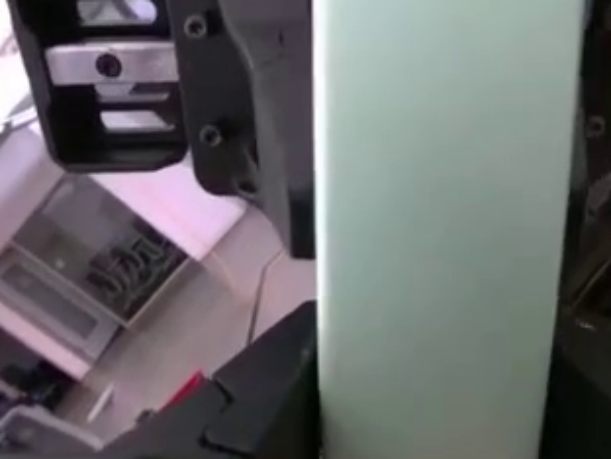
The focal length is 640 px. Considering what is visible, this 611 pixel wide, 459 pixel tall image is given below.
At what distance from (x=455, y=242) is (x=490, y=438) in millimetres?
27

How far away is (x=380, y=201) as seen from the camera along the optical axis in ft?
0.233

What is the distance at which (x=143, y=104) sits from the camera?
6.56 inches

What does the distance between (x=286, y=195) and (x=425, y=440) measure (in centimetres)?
4.0

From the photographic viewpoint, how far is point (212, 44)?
13.6 cm

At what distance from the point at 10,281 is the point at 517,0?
5.153 meters

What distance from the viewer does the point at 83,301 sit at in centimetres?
481.6

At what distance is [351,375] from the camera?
0.078 m

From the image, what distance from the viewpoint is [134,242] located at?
15.780 feet

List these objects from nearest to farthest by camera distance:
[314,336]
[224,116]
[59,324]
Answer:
[314,336] < [224,116] < [59,324]

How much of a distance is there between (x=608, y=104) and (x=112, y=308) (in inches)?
196.45

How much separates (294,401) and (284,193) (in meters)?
0.035

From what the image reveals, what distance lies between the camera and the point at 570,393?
78 mm

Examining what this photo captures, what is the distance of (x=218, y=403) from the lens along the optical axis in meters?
0.069

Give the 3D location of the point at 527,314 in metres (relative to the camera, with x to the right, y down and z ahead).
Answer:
(0.027, 0.010, 0.074)

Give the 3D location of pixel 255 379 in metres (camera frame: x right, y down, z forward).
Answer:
(-0.006, 0.017, 0.075)

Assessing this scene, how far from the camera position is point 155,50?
155mm

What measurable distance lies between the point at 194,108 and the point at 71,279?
4959 mm

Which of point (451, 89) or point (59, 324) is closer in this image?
point (451, 89)

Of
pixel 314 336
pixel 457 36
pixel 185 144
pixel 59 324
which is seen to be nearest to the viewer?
pixel 457 36

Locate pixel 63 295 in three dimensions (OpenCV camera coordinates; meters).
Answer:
(-1.759, 0.478, 4.792)

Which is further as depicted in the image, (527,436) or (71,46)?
(71,46)

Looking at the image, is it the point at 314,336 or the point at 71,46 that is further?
the point at 71,46
